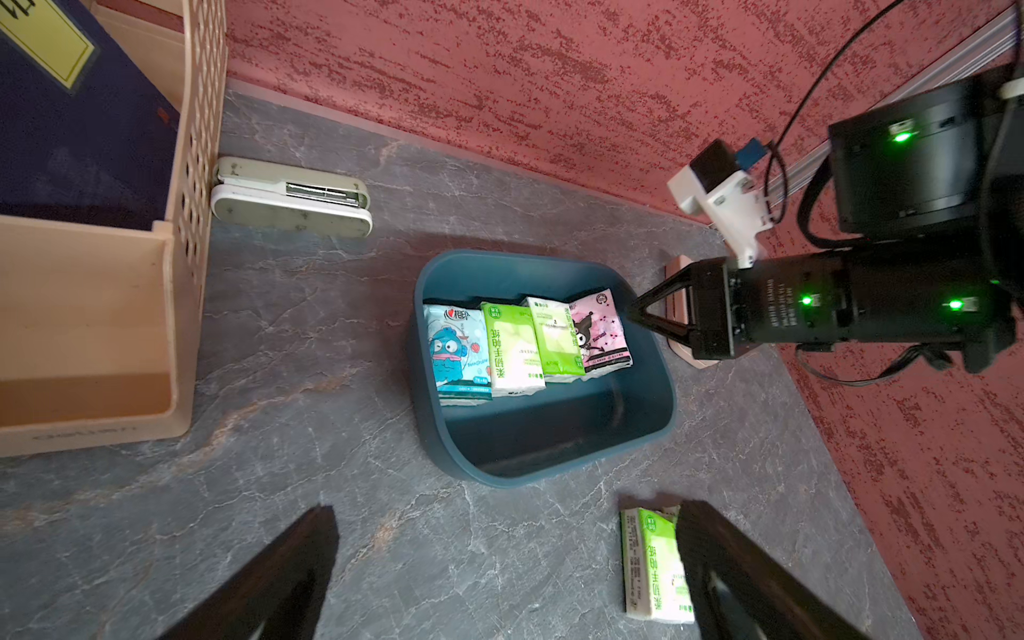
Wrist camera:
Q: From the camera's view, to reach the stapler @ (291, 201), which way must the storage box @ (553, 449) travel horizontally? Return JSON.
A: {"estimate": "left"}
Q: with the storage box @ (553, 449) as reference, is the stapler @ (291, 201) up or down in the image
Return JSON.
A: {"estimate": "up"}
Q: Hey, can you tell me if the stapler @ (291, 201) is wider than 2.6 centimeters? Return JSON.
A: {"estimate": true}
